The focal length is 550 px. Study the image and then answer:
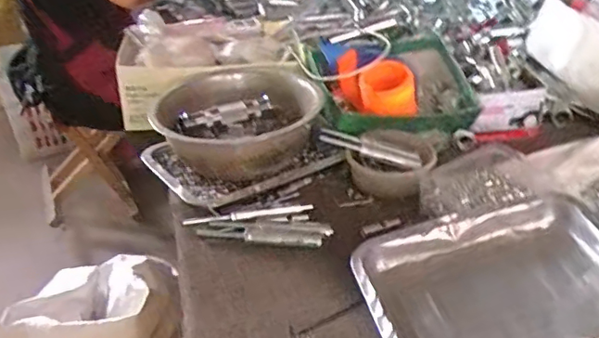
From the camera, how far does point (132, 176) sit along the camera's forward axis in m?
1.521

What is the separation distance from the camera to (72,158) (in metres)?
1.597

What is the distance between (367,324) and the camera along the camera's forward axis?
53.2 cm

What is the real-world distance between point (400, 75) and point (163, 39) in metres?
0.367

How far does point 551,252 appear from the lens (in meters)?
0.572

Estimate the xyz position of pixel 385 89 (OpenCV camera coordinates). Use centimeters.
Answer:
(11.8, -10.9, 75.9)

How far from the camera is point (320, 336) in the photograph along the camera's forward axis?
1.713ft

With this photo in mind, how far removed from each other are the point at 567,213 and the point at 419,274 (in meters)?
0.170

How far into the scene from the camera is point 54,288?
1070mm

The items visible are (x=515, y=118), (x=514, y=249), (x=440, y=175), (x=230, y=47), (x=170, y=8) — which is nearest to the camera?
(x=514, y=249)

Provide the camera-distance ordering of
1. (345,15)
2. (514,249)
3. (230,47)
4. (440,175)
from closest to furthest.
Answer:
(514,249)
(440,175)
(230,47)
(345,15)

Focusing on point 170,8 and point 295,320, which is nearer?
point 295,320

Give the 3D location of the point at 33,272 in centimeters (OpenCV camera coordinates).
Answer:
(-77.3, 30.1, 161.3)

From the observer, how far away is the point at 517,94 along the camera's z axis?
793 millimetres

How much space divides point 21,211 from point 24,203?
0.079 feet

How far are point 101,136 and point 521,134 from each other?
108.9 cm

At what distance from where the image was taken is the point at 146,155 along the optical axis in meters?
0.734

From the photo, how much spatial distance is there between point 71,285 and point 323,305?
69.7cm

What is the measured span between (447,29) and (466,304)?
0.571 m

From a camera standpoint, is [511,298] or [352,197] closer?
[511,298]

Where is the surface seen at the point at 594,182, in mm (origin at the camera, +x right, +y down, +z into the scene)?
(375, 17, 704)

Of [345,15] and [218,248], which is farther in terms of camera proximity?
[345,15]

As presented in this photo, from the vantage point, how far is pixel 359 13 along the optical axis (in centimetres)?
108.2
